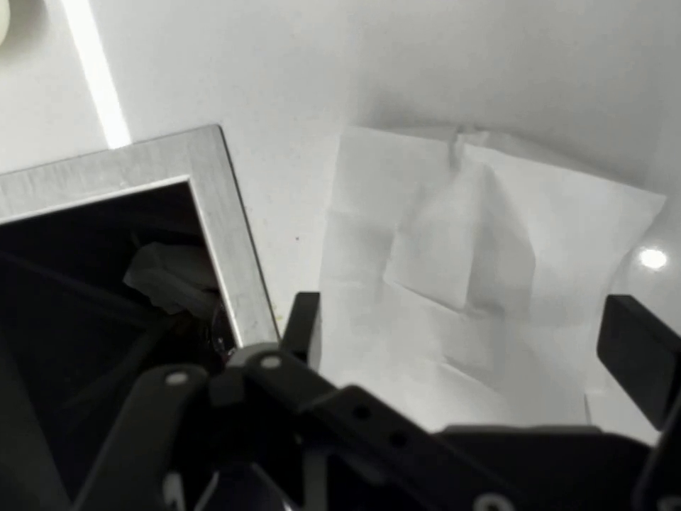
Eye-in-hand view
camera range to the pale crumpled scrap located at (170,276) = 54.8 cm.
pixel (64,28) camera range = 20.0 cm.
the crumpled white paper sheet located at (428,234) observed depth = 20.7 cm.
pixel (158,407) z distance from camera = 10.0 cm.
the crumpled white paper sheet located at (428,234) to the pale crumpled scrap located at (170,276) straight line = 40.2 cm.
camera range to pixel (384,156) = 20.2 cm.
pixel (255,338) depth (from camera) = 21.7 cm.
